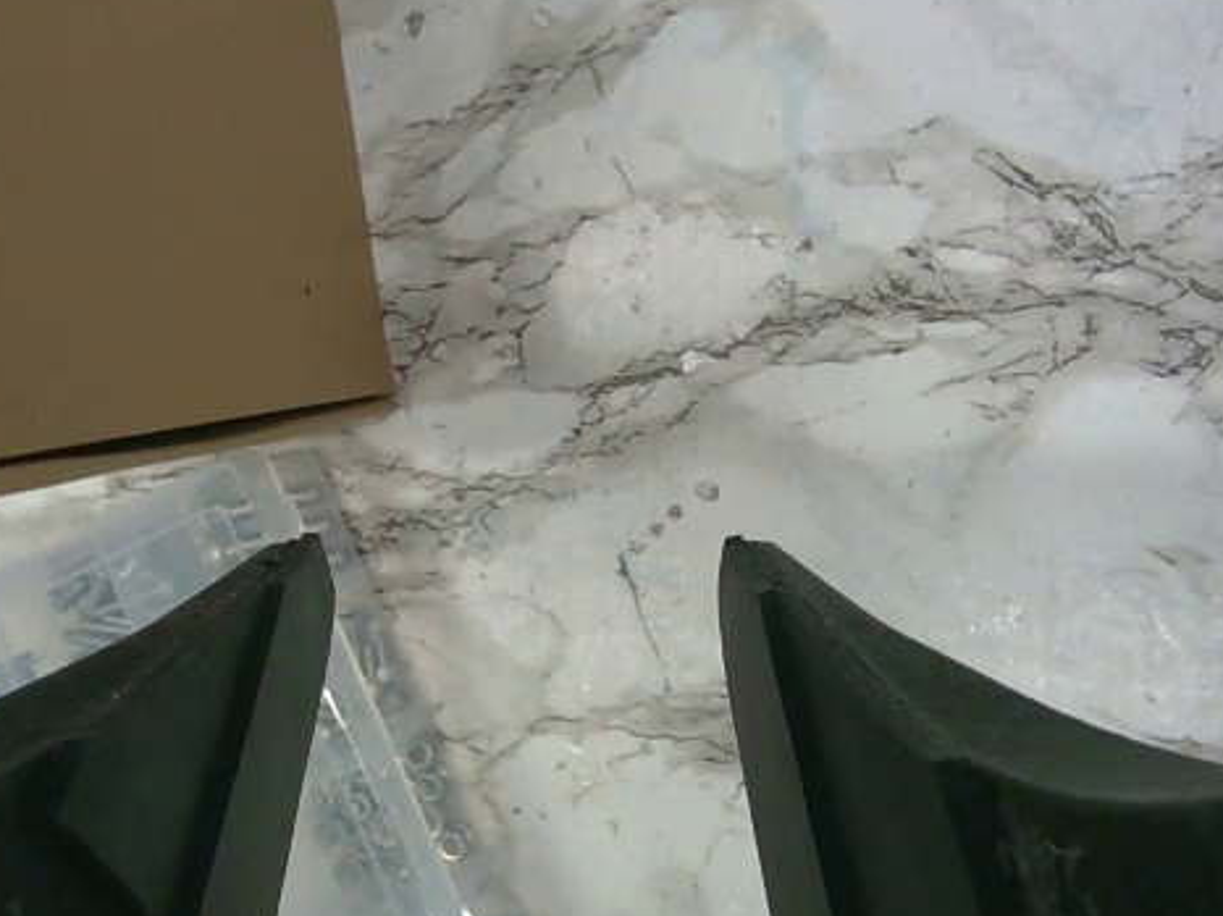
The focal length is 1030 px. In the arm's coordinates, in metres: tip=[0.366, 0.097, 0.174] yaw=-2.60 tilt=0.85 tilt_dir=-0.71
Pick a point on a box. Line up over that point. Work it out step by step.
Box: pixel (40, 240)
Where the gripper would land: (728, 457)
Offset right in the image ~ -0.111 m
Offset up in the image ~ 0.055 m
Image right, in the arm's axes = (cos(yaw), sin(yaw)) = (cos(-2.60), sin(-2.60)) = (-0.857, -0.516)
Image up, in the arm's axes = (-sin(yaw), cos(yaw)) = (0.516, -0.857)
Move = offset right * image right + offset up * image up = -0.111 * (-0.857, -0.516) + 0.055 * (0.516, -0.857) = (0.124, 0.010) m
Target = tip + move = (0.366, 0.097) + (0.124, 0.010) = (0.490, 0.107) m
Length of the move = sqrt(0.124**2 + 0.010**2) = 0.124 m
Lined up already (within 0.02 m)? 0.124 >= 0.02, so no
